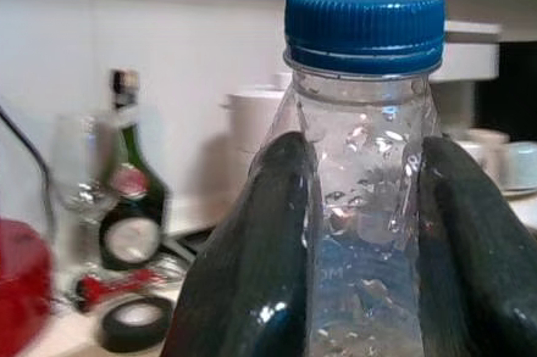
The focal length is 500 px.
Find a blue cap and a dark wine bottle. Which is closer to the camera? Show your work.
Blue cap: at (363, 26), depth ≈ 8.2 cm
Dark wine bottle: at (128, 188), depth ≈ 55.7 cm
Comparison: 8.2 < 55.7
Answer: blue cap
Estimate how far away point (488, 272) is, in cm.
6.0
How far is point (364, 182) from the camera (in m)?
0.096
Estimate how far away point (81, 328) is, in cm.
46.7
